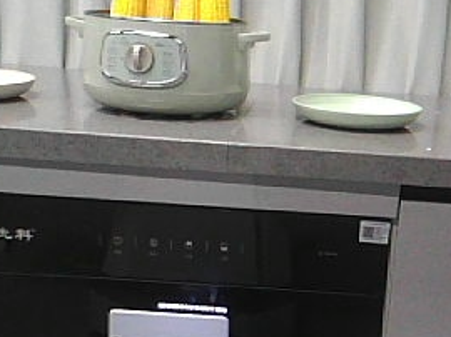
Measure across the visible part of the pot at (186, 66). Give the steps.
Physical size ~ 24.5 cm
Opposite edges: (83, 58), (247, 71)
Size in the image = sqrt((247 - 83)**2 + (71 - 58)**2) = 165 px
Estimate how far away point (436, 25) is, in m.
1.606
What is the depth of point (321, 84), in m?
1.657
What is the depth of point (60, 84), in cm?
142.3
